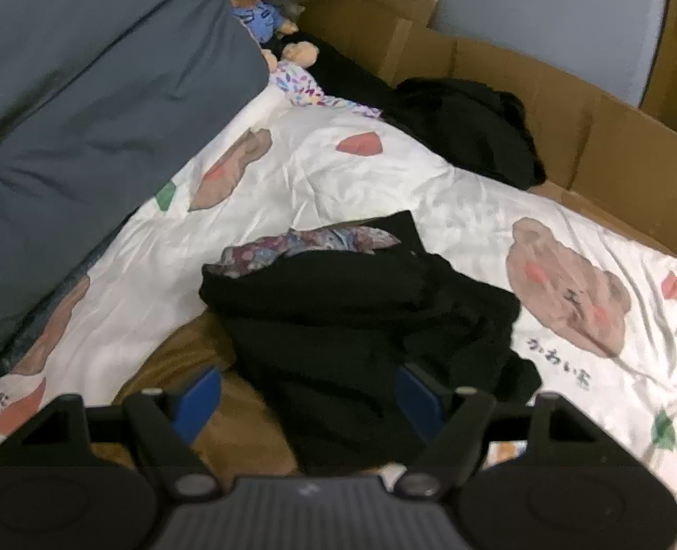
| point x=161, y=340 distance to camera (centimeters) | 39.1 |
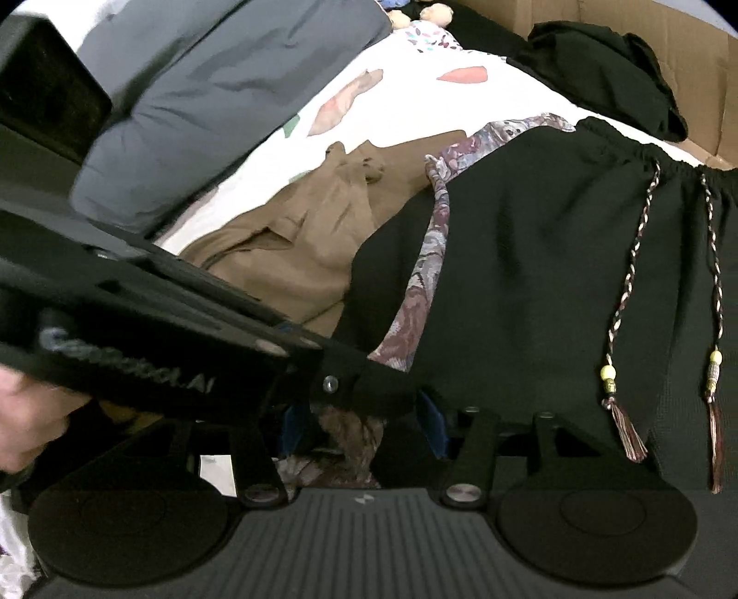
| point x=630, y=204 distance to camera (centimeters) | 24.1 |
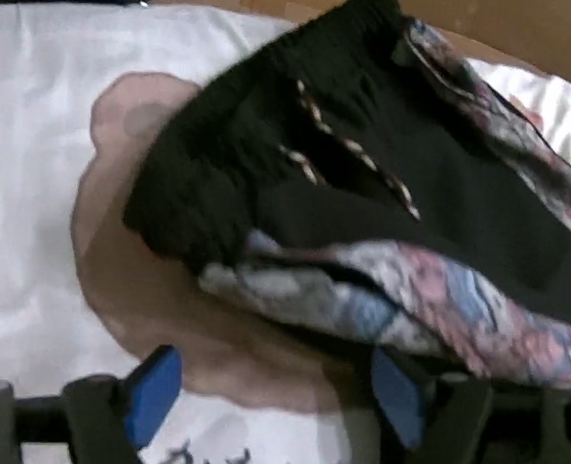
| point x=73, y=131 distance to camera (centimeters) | 25.2 |
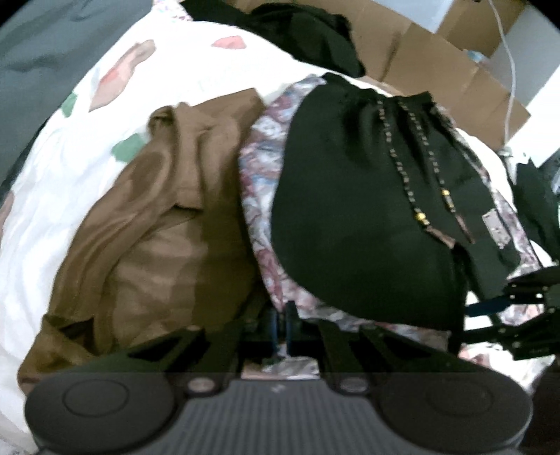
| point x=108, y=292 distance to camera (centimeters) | 19.1 |
